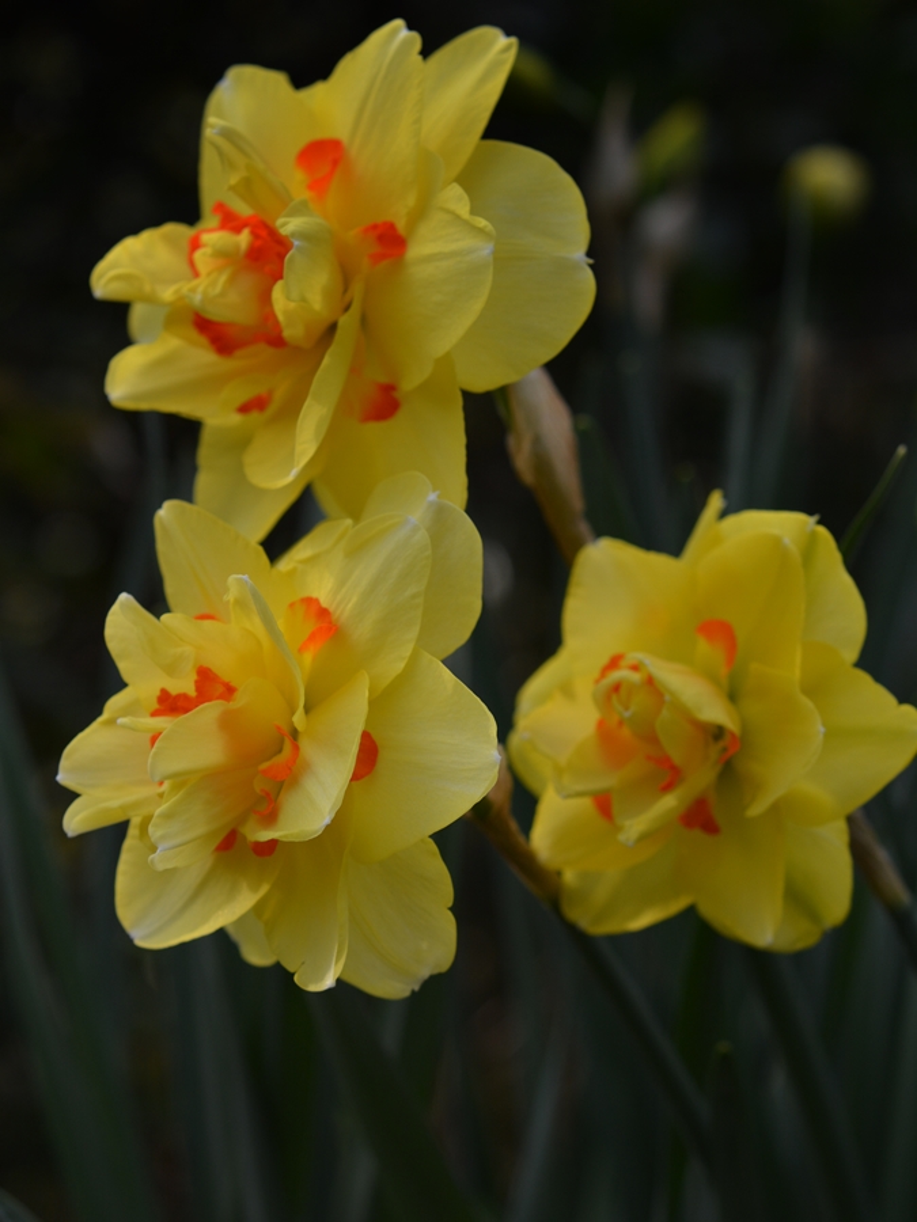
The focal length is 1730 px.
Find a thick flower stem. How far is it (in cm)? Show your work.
Location: (599, 967)
Edges: (489, 796), (709, 1167)
Size in pixels = sqrt((709 - 489)^2 + (1167 - 796)^2) = 431 px
True size ≈ 7.3 cm
Depth = focal length * true size / size in pixels = 1730 * 7.3 / 431 = 29.3 cm
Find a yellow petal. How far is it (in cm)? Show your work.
Location: (525, 265)
Edges: (516, 379), (530, 148)
Size in pixels = sqrt((530 - 516)^2 + (379 - 148)^2) = 231 px
True size ≈ 3.8 cm
Depth = focal length * true size / size in pixels = 1730 * 3.8 / 231 = 28.5 cm
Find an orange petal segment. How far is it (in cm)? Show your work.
Location: (199, 698)
Edges: (150, 713), (231, 683)
Size in pixels = sqrt((231 - 150)^2 + (713 - 683)^2) = 86 px
True size ≈ 1.4 cm
Depth = focal length * true size / size in pixels = 1730 * 1.4 / 86 = 28.2 cm
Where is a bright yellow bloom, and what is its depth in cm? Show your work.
Location: (295, 742)
Edges: (254, 961), (381, 485)
Size in pixels = sqrt((381 - 254)^2 + (961 - 485)^2) = 493 px
True size ≈ 7.7 cm
Depth = focal length * true size / size in pixels = 1730 * 7.7 / 493 = 27.0 cm
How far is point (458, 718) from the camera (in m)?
0.262
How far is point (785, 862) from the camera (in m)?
0.298
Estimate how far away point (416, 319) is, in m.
0.280
